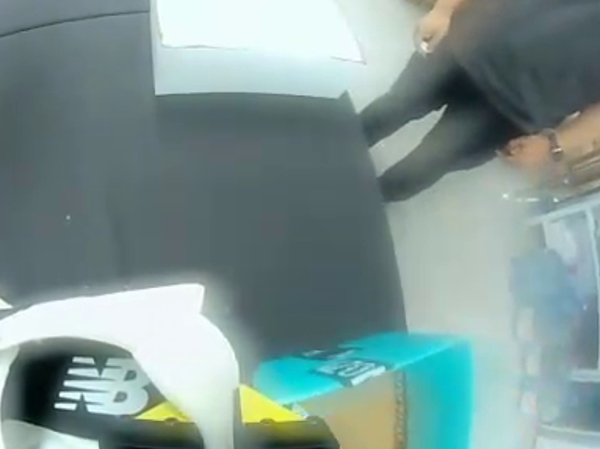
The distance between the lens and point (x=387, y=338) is 15.6 inches.
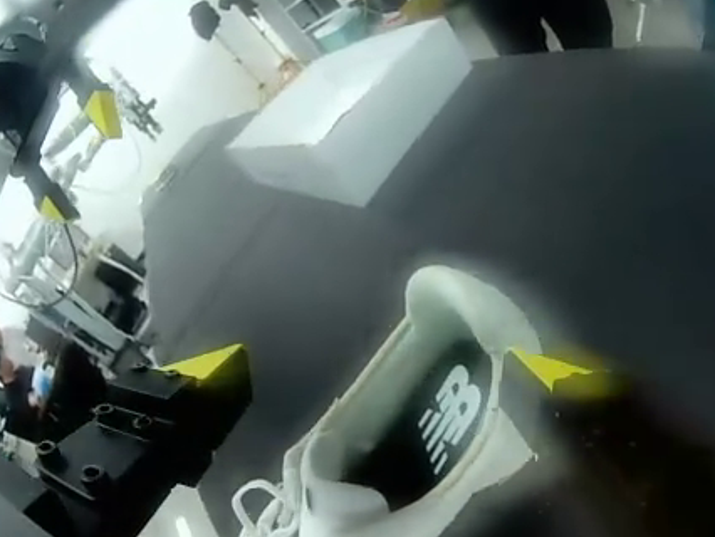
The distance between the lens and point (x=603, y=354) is 6.9 inches.
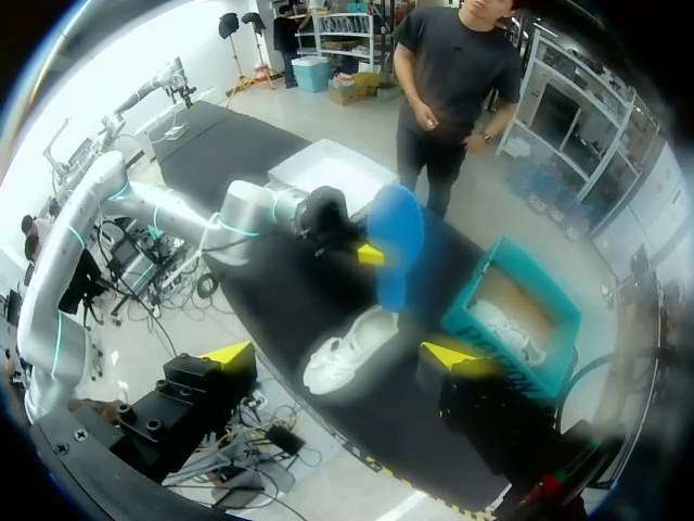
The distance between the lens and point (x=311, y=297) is 25.3 inches.
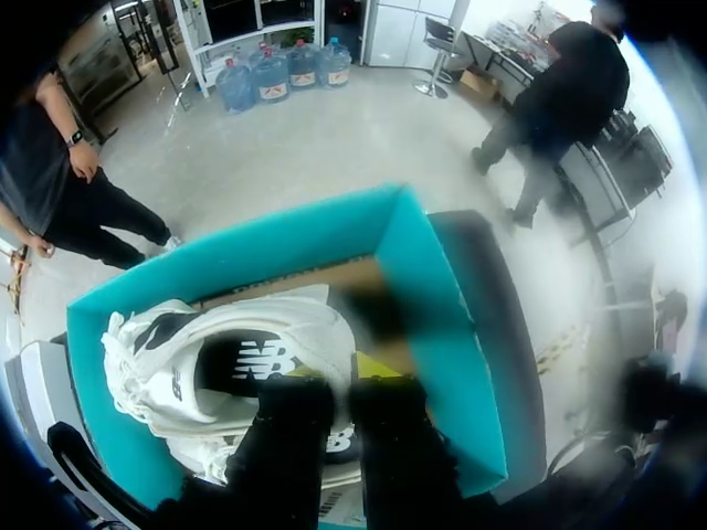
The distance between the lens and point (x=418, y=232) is 7.3 inches.
